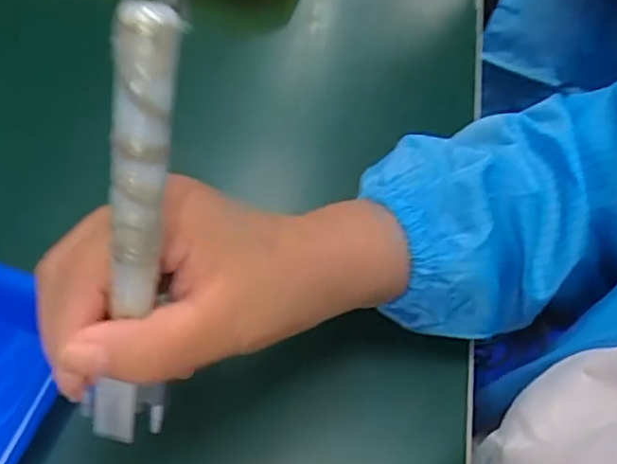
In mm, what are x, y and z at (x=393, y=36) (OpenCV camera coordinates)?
(143, -333, 1137)

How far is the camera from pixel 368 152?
4.947 feet

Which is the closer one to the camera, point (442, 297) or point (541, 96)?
point (442, 297)

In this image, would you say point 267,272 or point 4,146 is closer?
point 267,272

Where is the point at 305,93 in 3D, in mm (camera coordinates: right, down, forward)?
(-8, -264, 1259)

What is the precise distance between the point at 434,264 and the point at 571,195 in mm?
85

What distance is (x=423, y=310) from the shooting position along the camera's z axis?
325 millimetres

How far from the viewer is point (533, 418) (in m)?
0.25

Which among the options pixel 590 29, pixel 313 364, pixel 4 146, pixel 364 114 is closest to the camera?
pixel 313 364

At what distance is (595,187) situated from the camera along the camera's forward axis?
330 millimetres

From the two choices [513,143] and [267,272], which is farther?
[513,143]

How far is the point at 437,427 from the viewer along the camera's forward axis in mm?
349

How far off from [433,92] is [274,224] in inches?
46.69

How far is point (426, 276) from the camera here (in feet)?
1.00

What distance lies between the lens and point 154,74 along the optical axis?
0.18m

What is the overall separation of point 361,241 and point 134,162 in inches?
4.93

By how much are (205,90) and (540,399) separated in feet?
3.25

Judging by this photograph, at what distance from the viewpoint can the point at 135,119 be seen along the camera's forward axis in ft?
0.59

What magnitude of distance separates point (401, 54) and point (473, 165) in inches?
37.05

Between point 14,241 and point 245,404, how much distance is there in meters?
0.57

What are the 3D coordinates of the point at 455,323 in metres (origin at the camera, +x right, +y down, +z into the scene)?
(0.074, 0.046, 0.331)

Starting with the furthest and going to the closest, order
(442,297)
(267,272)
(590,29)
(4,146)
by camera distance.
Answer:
(590,29) → (4,146) → (442,297) → (267,272)

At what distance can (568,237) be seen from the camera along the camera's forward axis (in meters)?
0.33
